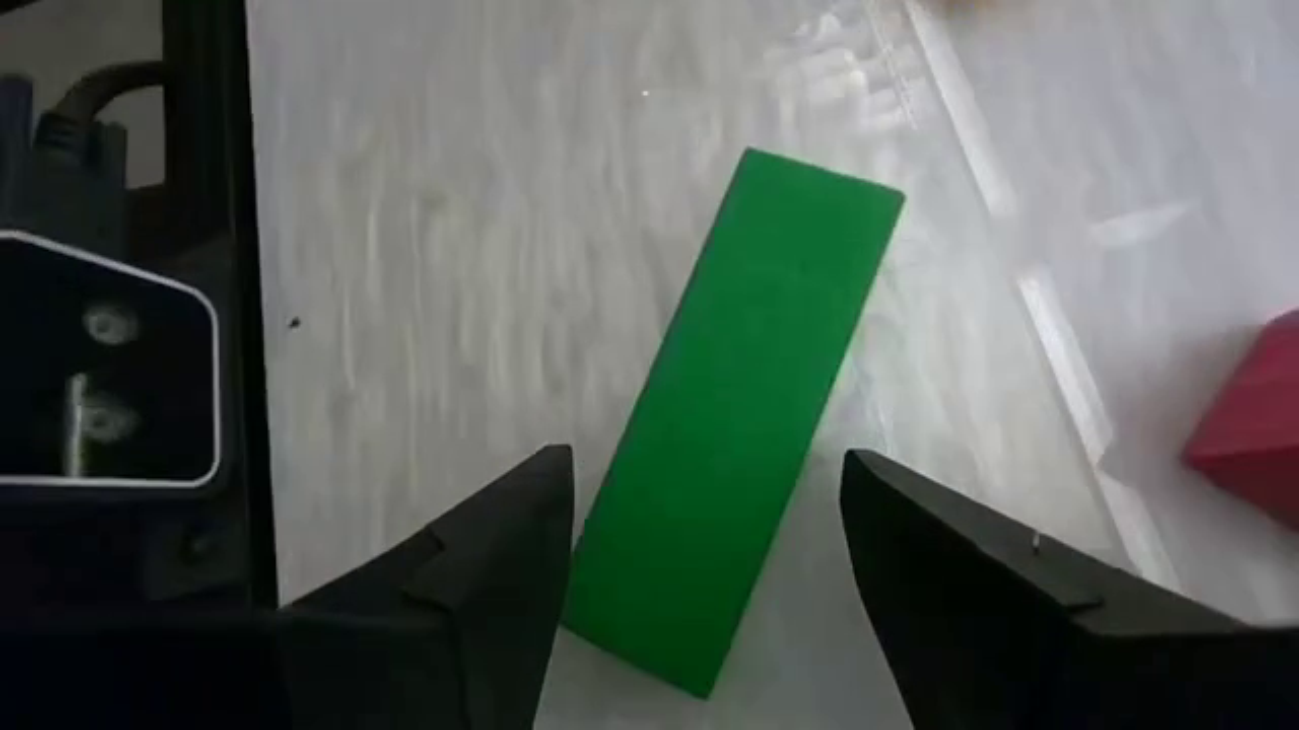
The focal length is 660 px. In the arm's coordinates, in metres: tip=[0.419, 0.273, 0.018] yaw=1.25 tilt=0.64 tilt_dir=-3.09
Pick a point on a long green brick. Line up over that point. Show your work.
Long green brick: pixel (735, 414)
Where the gripper would land: (713, 477)
Offset right in the picture: about 0.004 m
Offset up in the picture: about 0.011 m
Picture right, in the arm's axes = (cos(yaw), sin(yaw)) = (cos(1.25), sin(1.25)) = (0.315, 0.949)
Picture up, in the arm's axes = (-sin(yaw), cos(yaw)) = (-0.949, 0.315)
Move = offset right * picture right + offset up * picture up = 0.004 * (0.315, 0.949) + 0.011 * (-0.949, 0.315) = (-0.009, 0.007) m
New position = tip + move = (0.419, 0.273) + (-0.009, 0.007) = (0.410, 0.280) m
Distance to move = sqrt((-0.009)^2 + 0.007^2) = 0.011 m
Lined up to begin with (within 0.02 m)? 0.011 < 0.02, so yes
